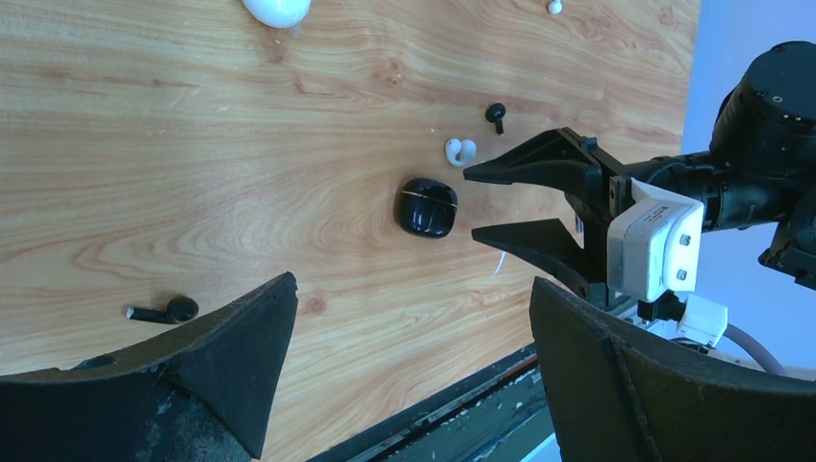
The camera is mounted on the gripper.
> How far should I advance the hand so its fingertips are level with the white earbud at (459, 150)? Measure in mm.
189 millimetres
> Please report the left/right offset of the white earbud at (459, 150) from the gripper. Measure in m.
0.04 metres to the right
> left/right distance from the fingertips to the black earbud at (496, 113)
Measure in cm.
7 centimetres to the right
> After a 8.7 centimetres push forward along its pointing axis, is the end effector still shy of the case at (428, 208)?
yes
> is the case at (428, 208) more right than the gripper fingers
yes
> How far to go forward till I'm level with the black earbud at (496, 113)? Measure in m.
0.24 metres
